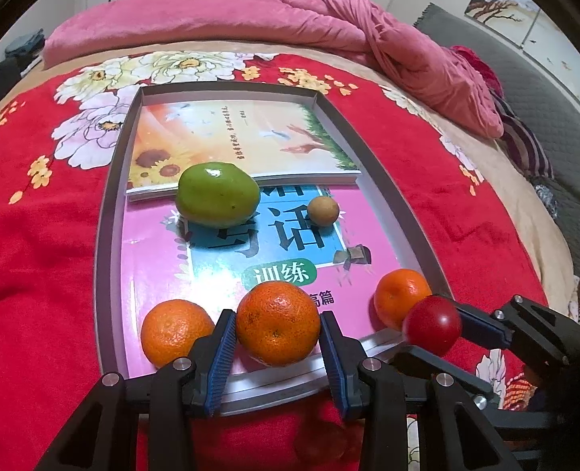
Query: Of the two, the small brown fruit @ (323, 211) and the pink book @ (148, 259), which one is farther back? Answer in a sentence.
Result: That would be the small brown fruit.
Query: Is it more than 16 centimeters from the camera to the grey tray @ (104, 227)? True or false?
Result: False
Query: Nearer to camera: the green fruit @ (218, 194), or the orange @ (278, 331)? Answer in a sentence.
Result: The orange is nearer the lens.
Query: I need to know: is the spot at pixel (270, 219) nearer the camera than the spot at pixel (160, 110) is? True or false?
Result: True
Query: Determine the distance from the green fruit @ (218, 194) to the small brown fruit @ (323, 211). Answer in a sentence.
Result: My estimate is 7.7 centimeters.
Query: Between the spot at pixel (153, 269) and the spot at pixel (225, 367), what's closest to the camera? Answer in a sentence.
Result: The spot at pixel (225, 367) sits closer.
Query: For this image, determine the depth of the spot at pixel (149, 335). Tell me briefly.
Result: About 9.3 centimeters.
